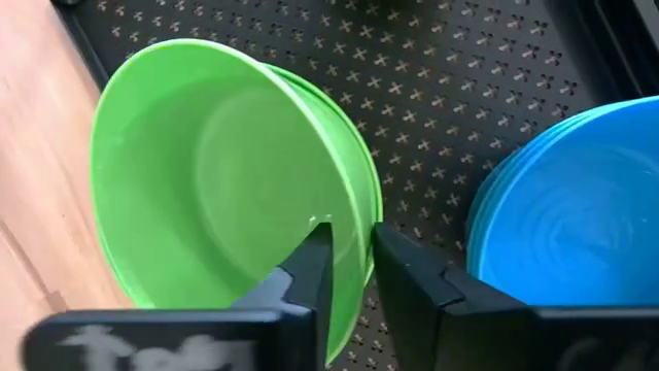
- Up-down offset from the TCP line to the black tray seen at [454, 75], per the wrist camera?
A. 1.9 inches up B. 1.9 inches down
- A.
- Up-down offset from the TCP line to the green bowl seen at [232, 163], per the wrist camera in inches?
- 0.3 inches up
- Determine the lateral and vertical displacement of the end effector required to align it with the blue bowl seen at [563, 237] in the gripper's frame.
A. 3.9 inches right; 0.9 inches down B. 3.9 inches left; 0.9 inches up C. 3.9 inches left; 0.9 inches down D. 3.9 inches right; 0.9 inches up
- A.
